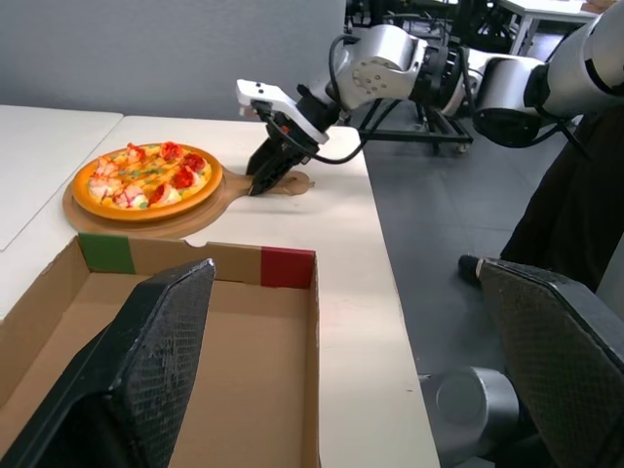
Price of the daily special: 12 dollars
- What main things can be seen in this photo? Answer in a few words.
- Pizza, wooden board, cardboard box, robot arm, table
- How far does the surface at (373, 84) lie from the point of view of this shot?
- Approximately 38.3 centimetres
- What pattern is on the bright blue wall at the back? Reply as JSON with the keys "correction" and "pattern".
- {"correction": "The wall at the back is grey, not bright blue.", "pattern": "none, it looks plain"}
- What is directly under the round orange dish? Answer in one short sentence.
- The round orange dish is on a wooden board.
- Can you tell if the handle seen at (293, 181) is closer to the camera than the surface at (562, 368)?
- No
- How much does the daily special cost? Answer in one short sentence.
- The daily special costs 12 dollars.
